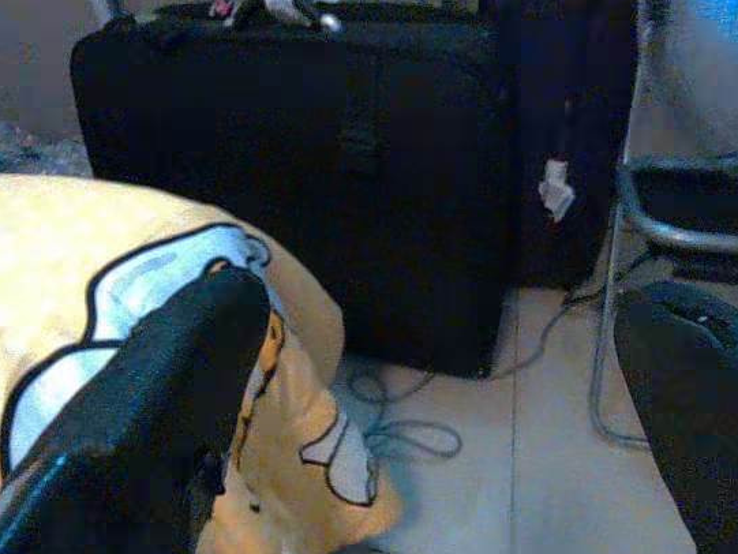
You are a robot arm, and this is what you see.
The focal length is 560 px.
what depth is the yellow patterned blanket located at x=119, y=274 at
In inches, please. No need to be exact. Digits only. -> 15
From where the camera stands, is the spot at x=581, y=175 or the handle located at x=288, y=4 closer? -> handle located at x=288, y=4
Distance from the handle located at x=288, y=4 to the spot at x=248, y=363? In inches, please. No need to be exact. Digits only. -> 31
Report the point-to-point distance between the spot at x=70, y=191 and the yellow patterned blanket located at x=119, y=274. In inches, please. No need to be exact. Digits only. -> 4
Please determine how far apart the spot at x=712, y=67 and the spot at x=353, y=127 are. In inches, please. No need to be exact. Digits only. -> 17
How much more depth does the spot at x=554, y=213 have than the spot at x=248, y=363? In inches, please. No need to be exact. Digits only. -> 34
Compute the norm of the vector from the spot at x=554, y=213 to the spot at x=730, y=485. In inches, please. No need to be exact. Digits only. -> 38
